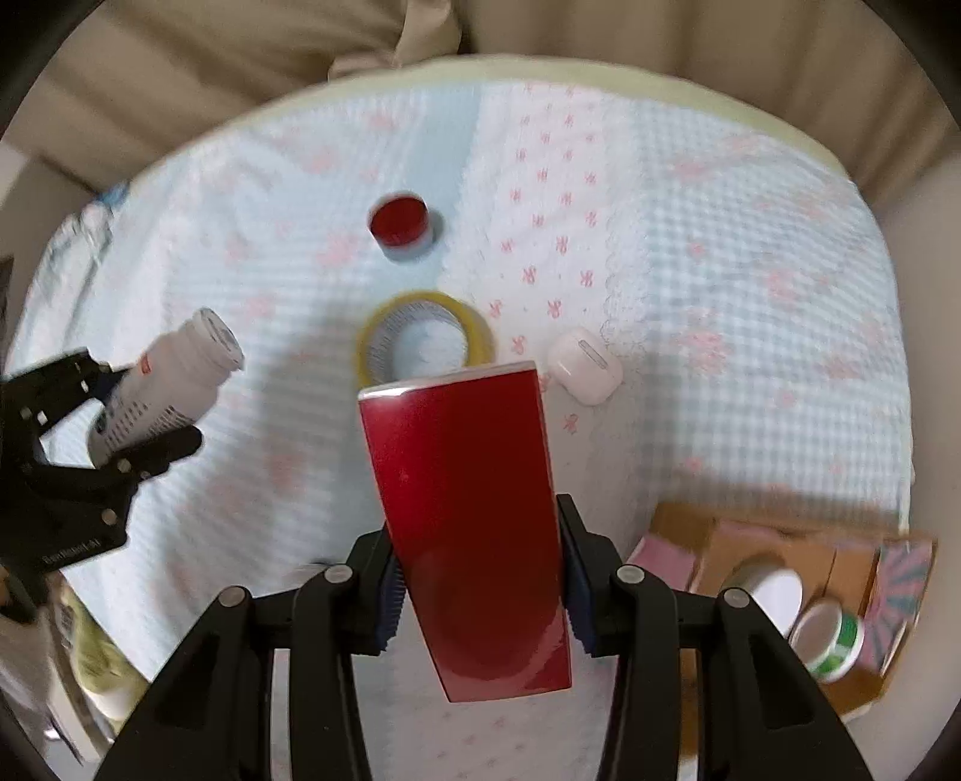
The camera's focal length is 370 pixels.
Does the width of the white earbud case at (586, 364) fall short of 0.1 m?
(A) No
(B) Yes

B

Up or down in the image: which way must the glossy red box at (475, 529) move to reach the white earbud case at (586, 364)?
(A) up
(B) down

A

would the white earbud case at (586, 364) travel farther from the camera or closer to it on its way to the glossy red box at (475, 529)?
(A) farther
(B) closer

B

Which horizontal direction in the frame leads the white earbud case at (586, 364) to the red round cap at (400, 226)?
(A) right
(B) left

B

